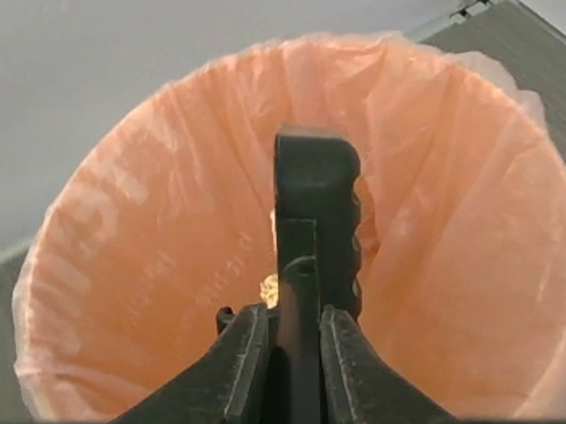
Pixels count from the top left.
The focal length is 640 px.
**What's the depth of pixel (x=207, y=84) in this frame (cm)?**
It's roughly 33.5 cm from the lens.

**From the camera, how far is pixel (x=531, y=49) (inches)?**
Pixel (x=531, y=49) sits about 24.8 in away.

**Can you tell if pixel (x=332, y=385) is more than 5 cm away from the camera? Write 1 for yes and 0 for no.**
1

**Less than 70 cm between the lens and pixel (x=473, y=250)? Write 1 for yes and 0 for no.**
1

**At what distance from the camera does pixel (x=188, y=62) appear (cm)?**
64.2 cm or so.

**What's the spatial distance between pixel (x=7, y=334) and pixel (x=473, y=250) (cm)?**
Close to 44.1 cm.

